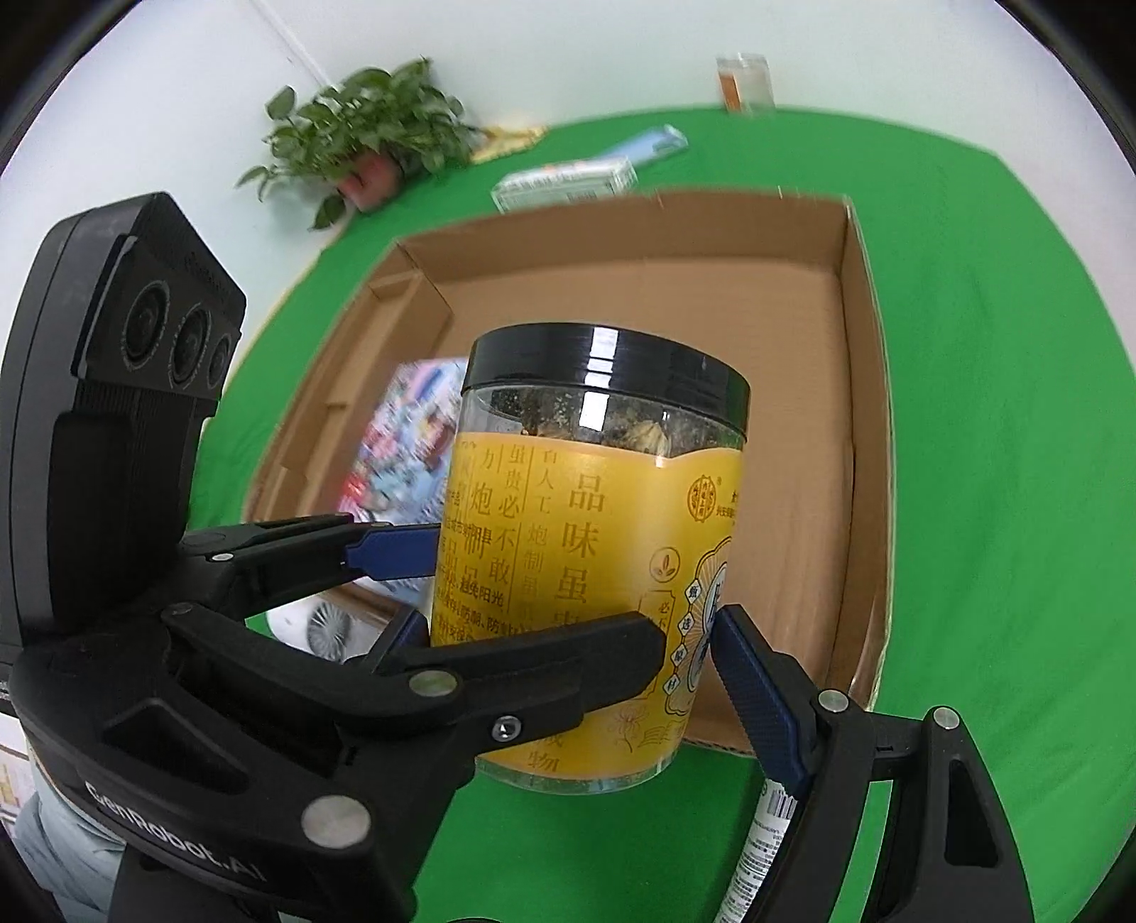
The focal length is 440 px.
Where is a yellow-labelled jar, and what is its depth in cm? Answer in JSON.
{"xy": [593, 488], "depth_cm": 9.6}
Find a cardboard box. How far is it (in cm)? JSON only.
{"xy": [763, 283], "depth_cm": 28.9}
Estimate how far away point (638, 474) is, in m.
0.096
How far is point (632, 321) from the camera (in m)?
0.322
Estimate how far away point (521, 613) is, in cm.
9.9
